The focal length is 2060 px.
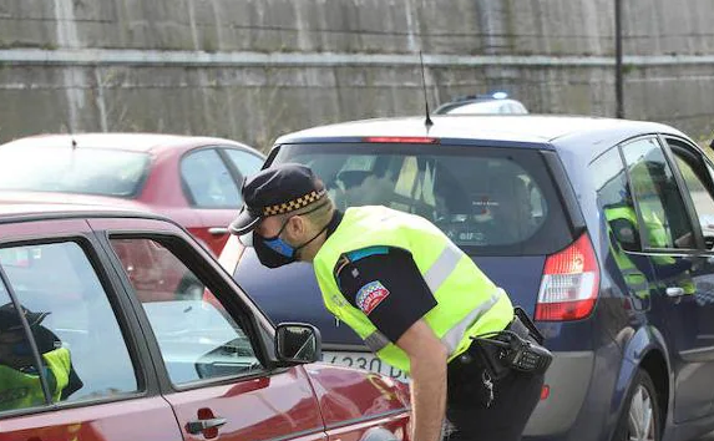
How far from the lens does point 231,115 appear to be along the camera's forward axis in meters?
42.9

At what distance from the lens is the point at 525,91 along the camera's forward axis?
57.1 m

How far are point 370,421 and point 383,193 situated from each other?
2224mm

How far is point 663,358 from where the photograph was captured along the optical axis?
8.86 m

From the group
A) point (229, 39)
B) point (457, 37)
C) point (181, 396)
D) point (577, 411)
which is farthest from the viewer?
point (457, 37)

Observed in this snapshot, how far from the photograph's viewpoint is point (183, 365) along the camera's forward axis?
5.72 metres

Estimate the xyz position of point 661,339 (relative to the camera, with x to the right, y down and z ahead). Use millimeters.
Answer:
(1305, 510, 8793)

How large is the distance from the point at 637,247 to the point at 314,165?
143 cm

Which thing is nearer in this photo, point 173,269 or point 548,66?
point 173,269

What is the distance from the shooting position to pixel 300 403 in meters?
6.15

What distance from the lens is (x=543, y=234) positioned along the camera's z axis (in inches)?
328

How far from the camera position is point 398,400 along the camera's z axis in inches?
266

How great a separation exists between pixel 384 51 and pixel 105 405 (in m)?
44.4

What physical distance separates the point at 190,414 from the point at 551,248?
3.02 meters

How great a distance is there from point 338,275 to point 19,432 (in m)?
0.94

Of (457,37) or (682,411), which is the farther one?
(457,37)

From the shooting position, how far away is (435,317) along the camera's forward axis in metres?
5.42

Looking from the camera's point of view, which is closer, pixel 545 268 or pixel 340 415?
pixel 340 415

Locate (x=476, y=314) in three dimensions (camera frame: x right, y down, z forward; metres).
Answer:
(0.32, 0.25, 5.46)

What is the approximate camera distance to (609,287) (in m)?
8.35

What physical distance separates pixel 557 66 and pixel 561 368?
169 feet

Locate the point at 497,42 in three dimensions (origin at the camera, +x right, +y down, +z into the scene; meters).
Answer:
(3.83, -4.83, 56.17)

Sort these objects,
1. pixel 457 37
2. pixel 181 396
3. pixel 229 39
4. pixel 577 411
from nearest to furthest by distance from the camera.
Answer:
1. pixel 181 396
2. pixel 577 411
3. pixel 229 39
4. pixel 457 37
